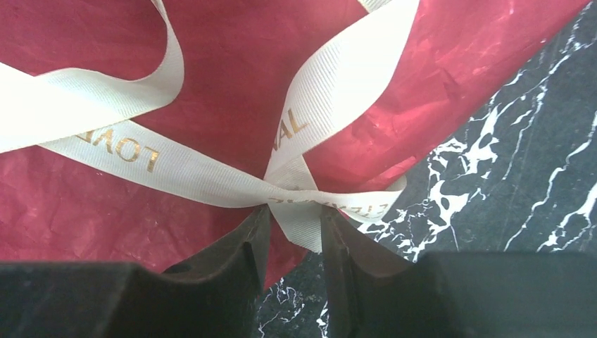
> which is nearer, the surface at (15,41) or the surface at (161,176)
Going with the surface at (15,41).
> Could you estimate how far the surface at (340,172) is from the camera?
0.127 metres.
> Could you estimate how far the surface at (28,132) is from the camera?
Depth: 0.107 metres.
